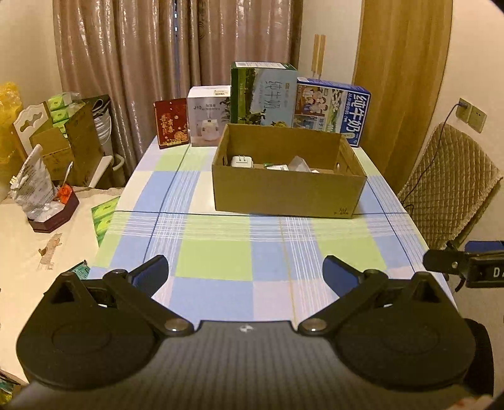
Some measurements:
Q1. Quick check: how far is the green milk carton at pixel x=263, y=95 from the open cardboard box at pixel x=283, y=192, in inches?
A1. 13.8 inches

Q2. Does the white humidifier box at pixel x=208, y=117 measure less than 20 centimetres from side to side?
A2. yes

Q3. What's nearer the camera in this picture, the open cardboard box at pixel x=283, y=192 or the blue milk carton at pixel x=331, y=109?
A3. the open cardboard box

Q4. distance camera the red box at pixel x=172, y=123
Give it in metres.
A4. 0.716 metres

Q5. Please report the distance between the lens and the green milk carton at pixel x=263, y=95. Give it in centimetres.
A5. 66.9 centimetres

